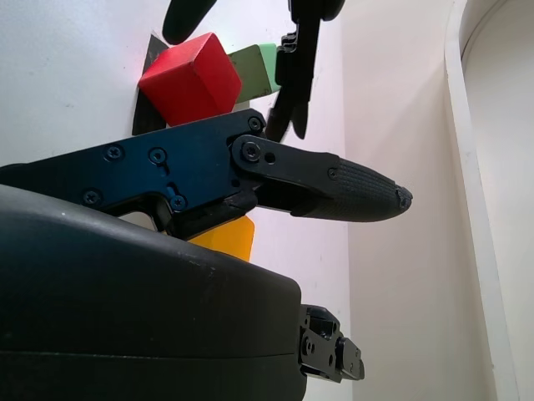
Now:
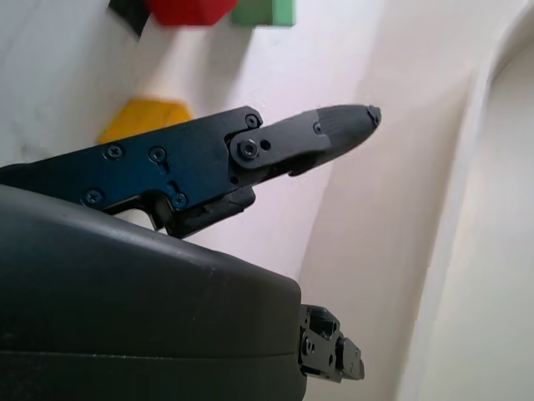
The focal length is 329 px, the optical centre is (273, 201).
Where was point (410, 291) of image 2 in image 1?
[467, 296]
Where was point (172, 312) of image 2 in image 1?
on the gripper
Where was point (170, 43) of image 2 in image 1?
hidden
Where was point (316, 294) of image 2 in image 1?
[374, 329]
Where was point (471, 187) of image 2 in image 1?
[483, 173]
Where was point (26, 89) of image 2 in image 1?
hidden
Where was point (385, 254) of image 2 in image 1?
[427, 266]
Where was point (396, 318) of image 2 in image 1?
[465, 328]
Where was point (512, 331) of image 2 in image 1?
out of view
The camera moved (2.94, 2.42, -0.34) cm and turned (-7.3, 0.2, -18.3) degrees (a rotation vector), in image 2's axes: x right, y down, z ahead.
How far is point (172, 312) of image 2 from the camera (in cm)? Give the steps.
Match in image 1: it moves with the camera, so can't triangulate
Depth: about 6.2 cm
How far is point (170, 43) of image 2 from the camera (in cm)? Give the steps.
Match in image 1: hidden, so can't triangulate
Depth: about 26.1 cm
